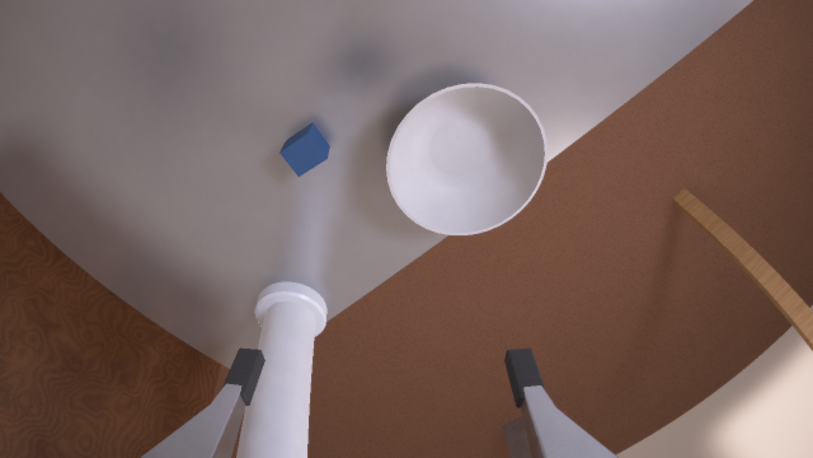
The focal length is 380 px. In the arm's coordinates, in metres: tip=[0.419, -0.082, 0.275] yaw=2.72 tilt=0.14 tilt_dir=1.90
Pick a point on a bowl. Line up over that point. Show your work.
Bowl: pixel (466, 159)
Spot straight below the gripper: (368, 131)
Error right in the picture ≈ 0.094 m
Error up in the picture ≈ -0.033 m
Picture right, in the arm's axes = (cos(yaw), sin(yaw)) = (cos(2.72), sin(2.72)) = (-0.912, 0.409)
Picture up, in the arm's axes = (-sin(yaw), cos(yaw)) = (-0.409, -0.912)
Move = error right × picture right + error up × picture up = 0.094 × (-0.912, 0.409) + (-0.033) × (-0.409, -0.912) = (-0.072, 0.069) m
Target = tip + move = (0.419, -0.082) + (-0.072, 0.069) = (0.347, -0.013) m
Distance to move = √((-0.072)² + 0.069²) = 0.100 m
Lined up before the move (within 0.02 m)? 0.100 ≥ 0.02, so no
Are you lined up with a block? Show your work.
Block: pixel (305, 149)
Spot straight below the gripper: (368, 131)
Error right in the picture ≈ -0.056 m
Error up in the picture ≈ -0.002 m
Picture right, in the arm's axes = (cos(yaw), sin(yaw)) = (cos(2.72), sin(2.72)) = (-0.912, 0.409)
Picture up, in the arm's axes = (-sin(yaw), cos(yaw)) = (-0.409, -0.912)
Move = error right × picture right + error up × picture up = -0.056 × (-0.912, 0.409) + (-0.002) × (-0.409, -0.912) = (0.052, -0.021) m
Target = tip + move = (0.419, -0.082) + (0.052, -0.021) = (0.471, -0.103) m
Distance to move = √(0.052² + (-0.021)²) = 0.056 m
Lined up (within 0.02 m)? 0.056 ≥ 0.02, so no
